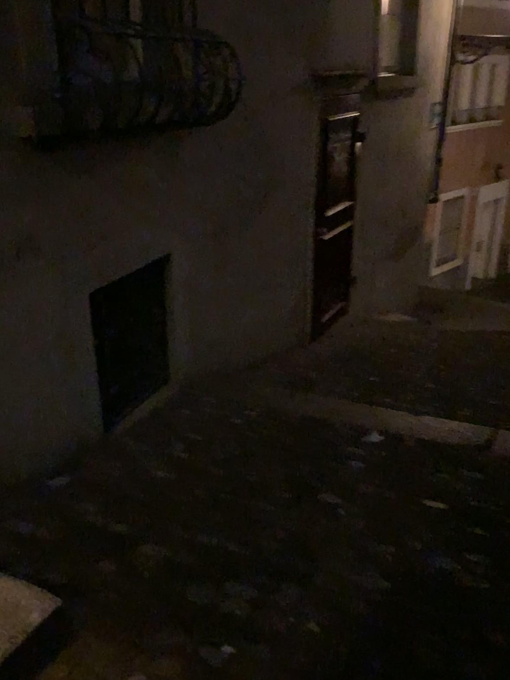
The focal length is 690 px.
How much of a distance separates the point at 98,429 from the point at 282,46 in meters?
2.90

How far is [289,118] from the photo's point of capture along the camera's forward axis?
4933mm

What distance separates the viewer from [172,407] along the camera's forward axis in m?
3.68

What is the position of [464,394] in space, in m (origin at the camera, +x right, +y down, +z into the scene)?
(1.33, 0.34, 4.35)

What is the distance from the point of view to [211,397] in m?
3.86

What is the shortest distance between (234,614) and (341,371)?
2.78m

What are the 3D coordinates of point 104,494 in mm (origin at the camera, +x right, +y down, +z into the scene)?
(-575, 590, 2620)

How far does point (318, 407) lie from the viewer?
3.78 metres

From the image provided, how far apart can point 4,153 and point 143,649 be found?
1.63 metres

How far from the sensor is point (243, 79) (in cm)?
413

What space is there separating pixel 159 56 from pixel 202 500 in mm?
1763

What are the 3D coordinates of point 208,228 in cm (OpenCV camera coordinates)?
(-27, -65, 405)

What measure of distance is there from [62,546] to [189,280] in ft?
6.65

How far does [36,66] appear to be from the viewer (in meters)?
2.42

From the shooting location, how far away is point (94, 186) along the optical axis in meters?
2.90

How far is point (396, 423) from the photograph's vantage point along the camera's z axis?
3.57 m

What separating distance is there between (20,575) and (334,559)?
0.99 m

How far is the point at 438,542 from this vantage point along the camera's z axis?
7.89 feet
